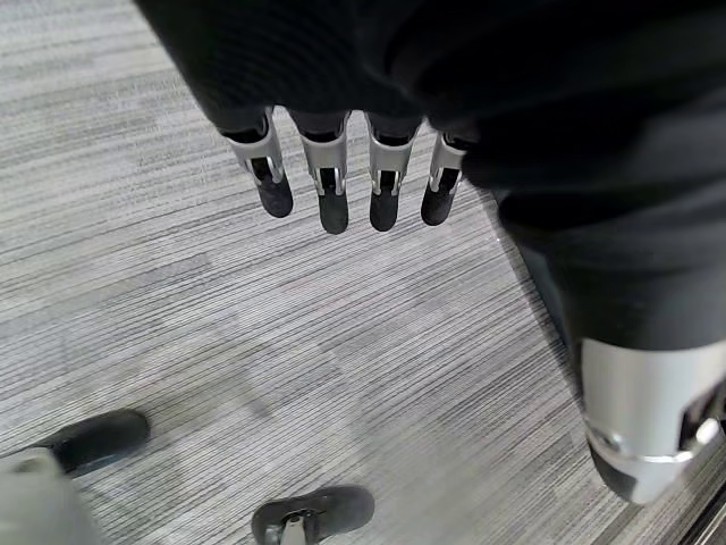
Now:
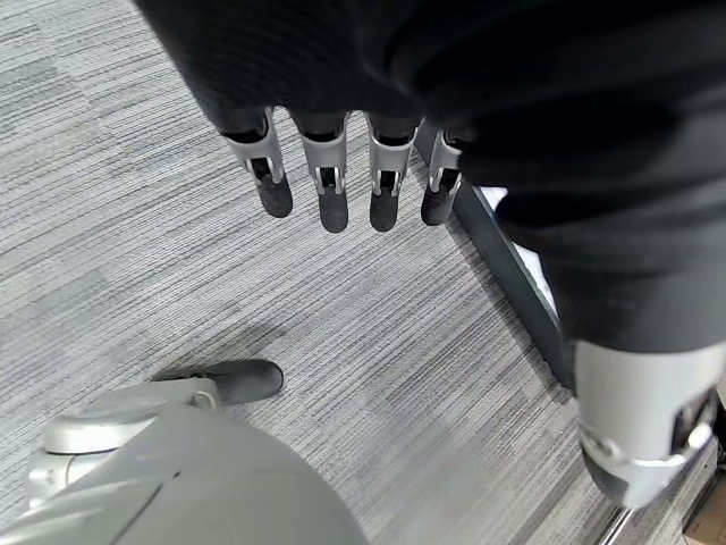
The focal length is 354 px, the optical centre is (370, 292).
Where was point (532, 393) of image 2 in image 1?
[578, 440]
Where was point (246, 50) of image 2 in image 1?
on the gripper
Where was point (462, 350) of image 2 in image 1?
[514, 383]
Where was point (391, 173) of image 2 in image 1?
on the gripper
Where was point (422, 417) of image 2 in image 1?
[470, 443]
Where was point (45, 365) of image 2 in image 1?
[140, 329]
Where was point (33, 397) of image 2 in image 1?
[123, 358]
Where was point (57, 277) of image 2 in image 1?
[165, 253]
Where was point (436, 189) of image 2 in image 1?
on the gripper
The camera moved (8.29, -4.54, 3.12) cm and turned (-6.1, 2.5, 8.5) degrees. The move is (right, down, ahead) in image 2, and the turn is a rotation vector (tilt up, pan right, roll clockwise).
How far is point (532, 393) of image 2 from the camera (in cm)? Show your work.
In image 1: (578, 440)
Lens distortion: small
Without the rotation = (578, 440) rotated by (6.1, -2.5, -8.5) degrees = (567, 366)
Shift in x = 567 - 532 = 35 px
Pixels from centre = 567 - 370 = 197 px
Depth = (focal length × move right - pixels from centre × move ahead) / shift = (354 × 8.29 - 197 × 3.12) / 35 = (2934.66 - 614.64) / 35 = 2320.02 / 35 = 66.3 cm
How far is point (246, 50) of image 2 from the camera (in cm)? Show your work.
In image 1: it moves with the camera, so can't triangulate
Estimated depth ≈ 6.4 cm
